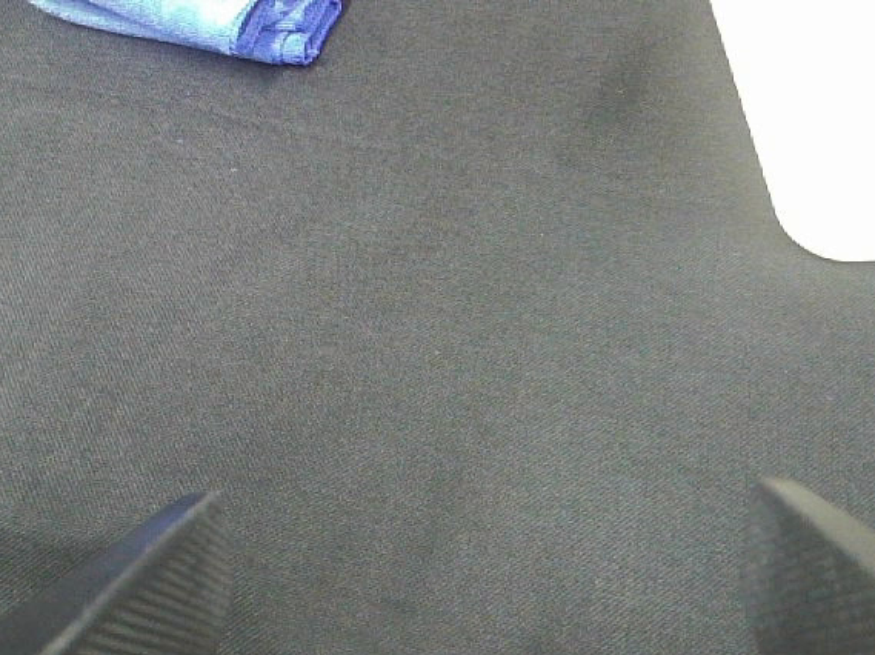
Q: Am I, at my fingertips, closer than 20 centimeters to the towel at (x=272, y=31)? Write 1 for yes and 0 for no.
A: 0
